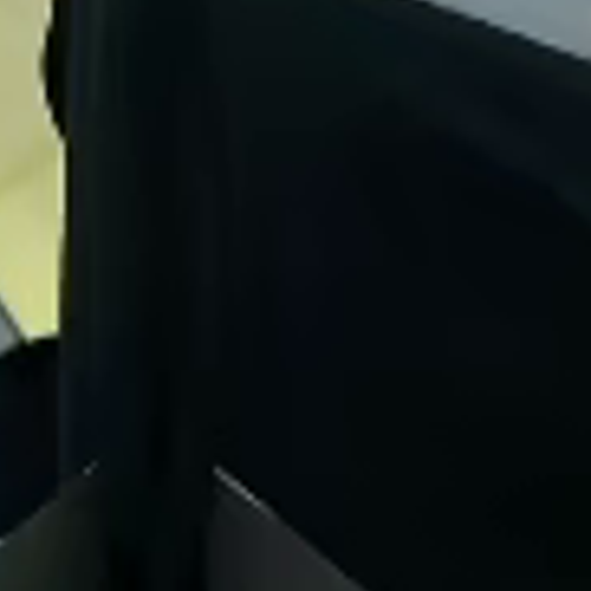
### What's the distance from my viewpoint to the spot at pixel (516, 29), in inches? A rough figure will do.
23 in

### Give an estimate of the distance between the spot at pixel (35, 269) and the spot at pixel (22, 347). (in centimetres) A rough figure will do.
4 cm

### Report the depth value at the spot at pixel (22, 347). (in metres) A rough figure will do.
0.57 m

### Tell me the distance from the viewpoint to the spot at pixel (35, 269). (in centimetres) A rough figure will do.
60 cm

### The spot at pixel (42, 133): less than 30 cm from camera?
no

